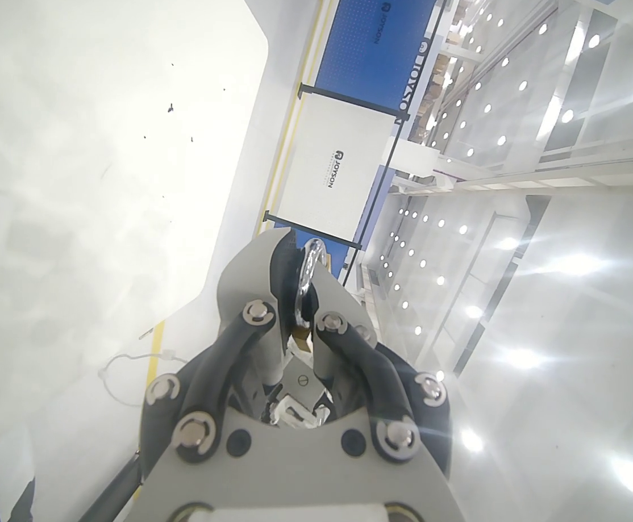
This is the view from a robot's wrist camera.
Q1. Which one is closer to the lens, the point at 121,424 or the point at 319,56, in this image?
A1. Going with the point at 121,424.

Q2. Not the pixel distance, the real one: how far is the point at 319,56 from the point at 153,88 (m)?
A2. About 3.09 m, straight-line.

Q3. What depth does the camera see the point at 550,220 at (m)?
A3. 5.17 m.

